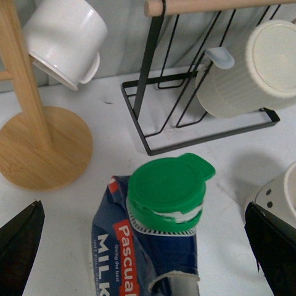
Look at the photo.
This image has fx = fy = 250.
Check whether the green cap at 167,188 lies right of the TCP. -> yes
